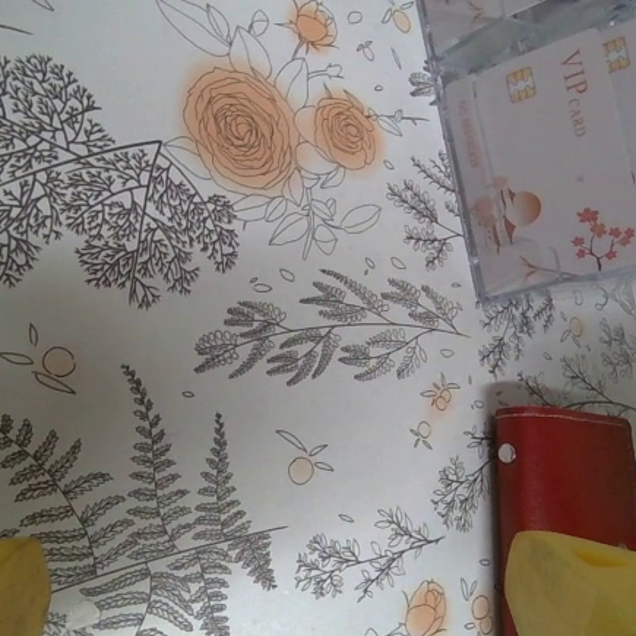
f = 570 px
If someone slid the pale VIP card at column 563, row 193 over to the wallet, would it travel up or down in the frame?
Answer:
down
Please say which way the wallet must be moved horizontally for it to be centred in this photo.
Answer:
left
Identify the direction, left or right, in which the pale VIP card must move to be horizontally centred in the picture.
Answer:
left
